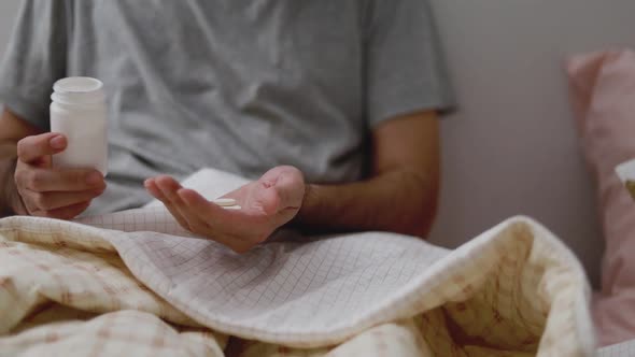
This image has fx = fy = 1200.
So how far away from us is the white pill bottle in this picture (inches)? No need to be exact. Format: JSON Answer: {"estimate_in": 42}
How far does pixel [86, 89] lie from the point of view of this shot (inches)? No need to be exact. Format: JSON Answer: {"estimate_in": 42}
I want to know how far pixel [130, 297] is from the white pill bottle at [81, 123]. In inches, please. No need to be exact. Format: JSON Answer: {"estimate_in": 7}
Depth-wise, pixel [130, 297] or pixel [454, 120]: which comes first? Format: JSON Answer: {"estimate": "pixel [130, 297]"}
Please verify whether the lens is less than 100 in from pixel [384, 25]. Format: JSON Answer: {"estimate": true}
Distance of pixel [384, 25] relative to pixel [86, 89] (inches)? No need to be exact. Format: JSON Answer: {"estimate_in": 18}
